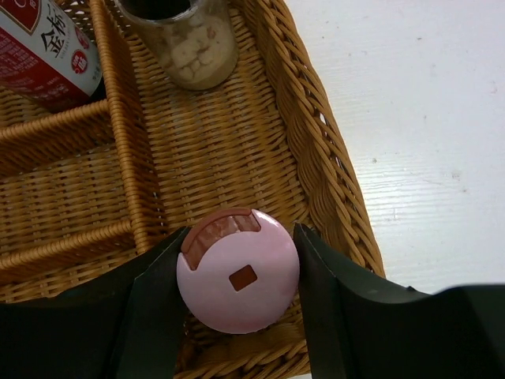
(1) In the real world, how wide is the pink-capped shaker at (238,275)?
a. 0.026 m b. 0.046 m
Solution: b
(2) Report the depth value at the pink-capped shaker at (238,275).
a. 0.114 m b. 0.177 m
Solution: a
